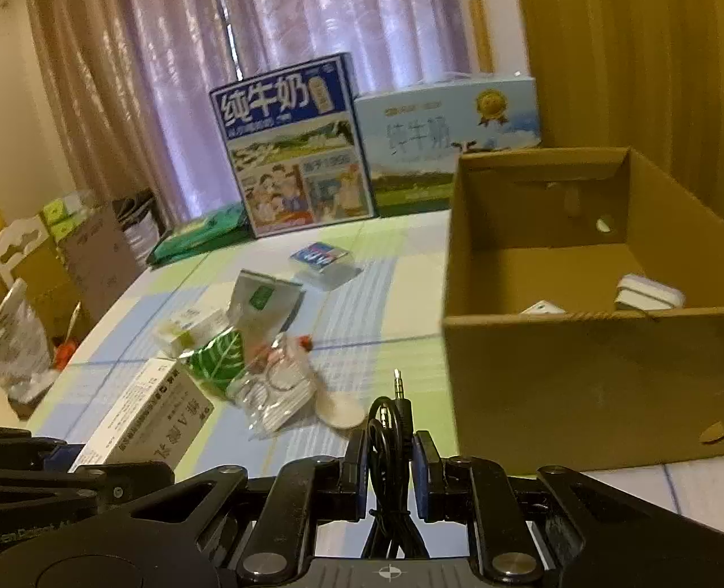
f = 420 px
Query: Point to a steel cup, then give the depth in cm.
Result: I can't spot any steel cup.
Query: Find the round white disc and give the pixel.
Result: column 339, row 409
